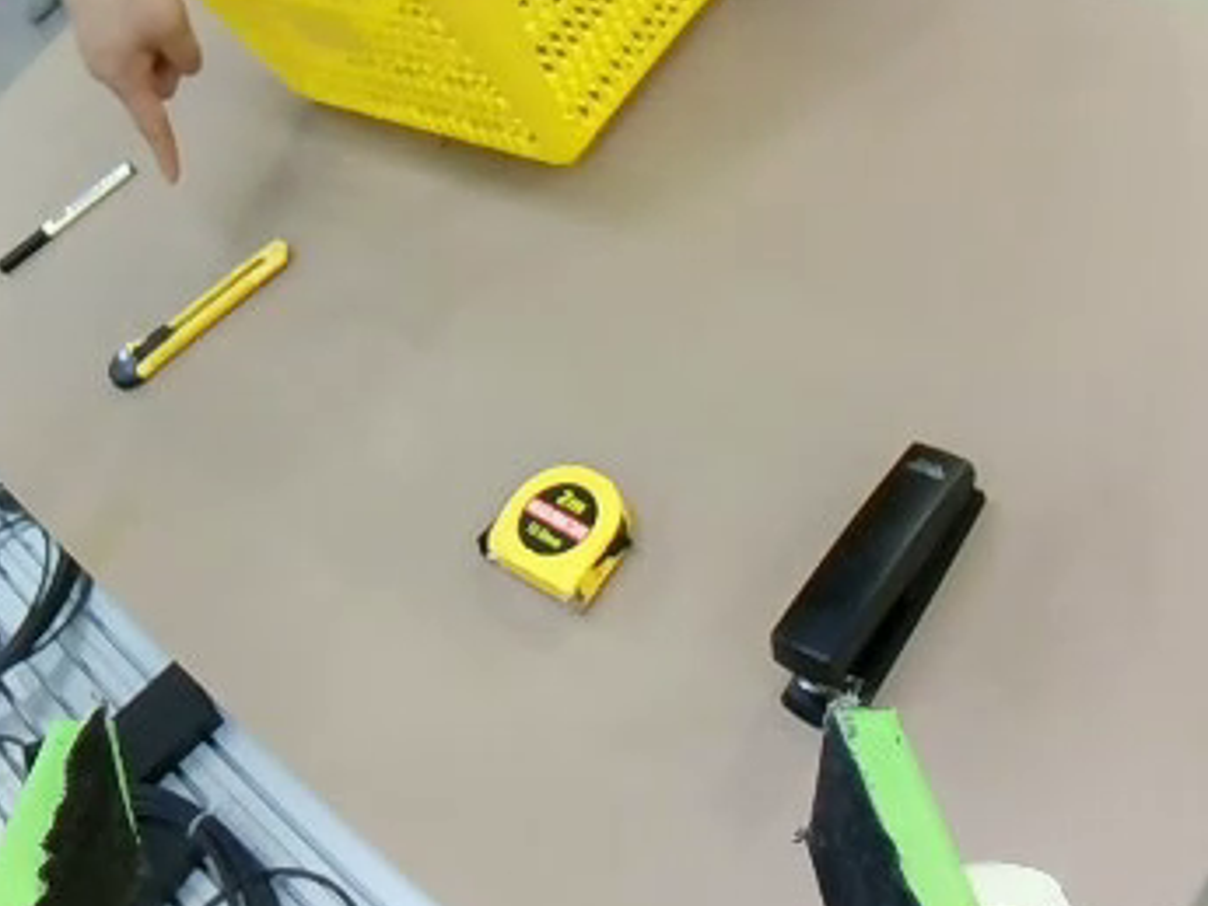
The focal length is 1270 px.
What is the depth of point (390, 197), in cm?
81.1
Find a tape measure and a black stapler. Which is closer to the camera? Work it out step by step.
Tape measure: at (561, 533), depth ≈ 56.6 cm
Black stapler: at (842, 638), depth ≈ 44.9 cm
Compare the depths: 44.9 < 56.6
Closer to the camera: black stapler
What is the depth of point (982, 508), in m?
0.501
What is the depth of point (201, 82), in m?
1.021
